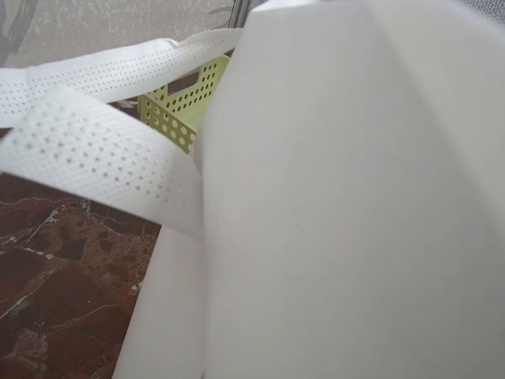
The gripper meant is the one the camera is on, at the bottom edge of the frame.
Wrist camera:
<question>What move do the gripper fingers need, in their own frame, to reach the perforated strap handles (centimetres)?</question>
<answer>left: 3.3 centimeters, up: 7.0 centimeters, forward: 0.3 centimeters</answer>
